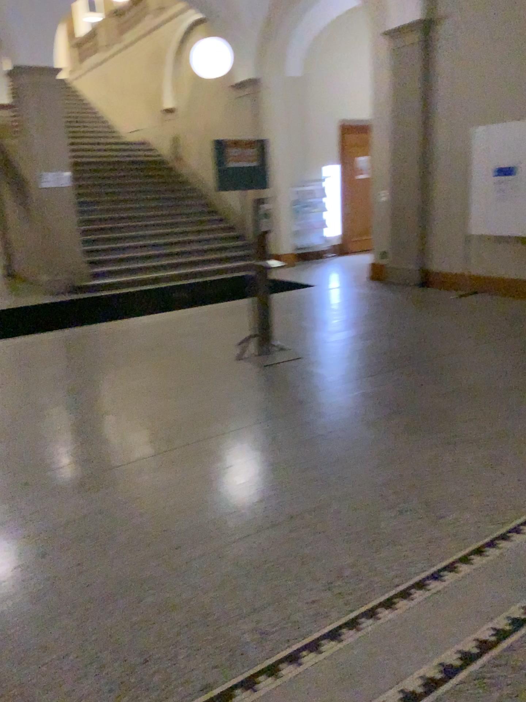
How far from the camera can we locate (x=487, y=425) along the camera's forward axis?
135 inches

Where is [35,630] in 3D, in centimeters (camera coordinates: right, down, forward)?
(-77, 98, 198)

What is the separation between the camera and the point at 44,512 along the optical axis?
274 cm

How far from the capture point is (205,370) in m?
4.78

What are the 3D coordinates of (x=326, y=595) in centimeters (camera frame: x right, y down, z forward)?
(23, 89, 206)

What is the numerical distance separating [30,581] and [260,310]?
10.2ft

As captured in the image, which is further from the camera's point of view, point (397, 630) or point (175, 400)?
point (175, 400)

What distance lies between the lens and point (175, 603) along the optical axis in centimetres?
207

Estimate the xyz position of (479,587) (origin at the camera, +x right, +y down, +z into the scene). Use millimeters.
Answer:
(752, 841, 2012)

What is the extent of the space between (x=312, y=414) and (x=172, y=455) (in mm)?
968

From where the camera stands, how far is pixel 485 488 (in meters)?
2.72

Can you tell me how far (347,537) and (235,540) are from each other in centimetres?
46

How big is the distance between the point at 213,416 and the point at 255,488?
3.33ft

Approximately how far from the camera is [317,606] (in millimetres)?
2006

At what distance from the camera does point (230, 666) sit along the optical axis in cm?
177

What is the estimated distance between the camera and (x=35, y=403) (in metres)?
4.23

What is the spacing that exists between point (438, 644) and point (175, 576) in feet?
3.19

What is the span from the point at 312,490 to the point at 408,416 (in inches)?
42.6

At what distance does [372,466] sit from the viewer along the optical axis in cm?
301
